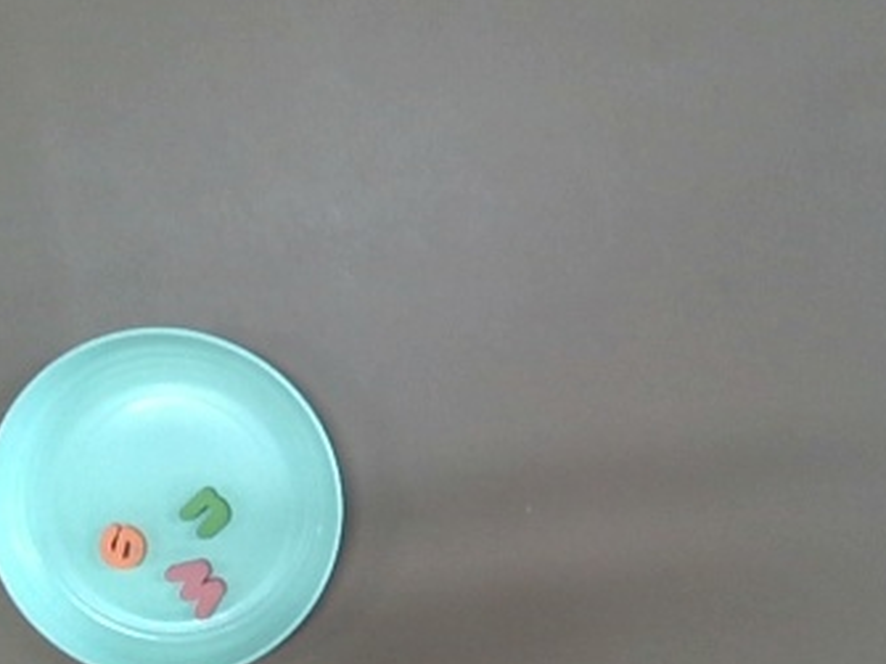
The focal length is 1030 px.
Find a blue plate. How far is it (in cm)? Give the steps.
Position in the image: (165, 490)
Endpoints: (36, 378), (290, 633)
Apparent size = sqrt((290 - 36)^2 + (633 - 378)^2) = 360 px
Actual size: about 19.8 cm
Depth = focal length * actual size / apparent size = 1030 * 19.8 / 360 = 56.6 cm
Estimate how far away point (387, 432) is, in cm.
58.5
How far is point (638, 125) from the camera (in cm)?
56.8
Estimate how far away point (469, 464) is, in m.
0.587
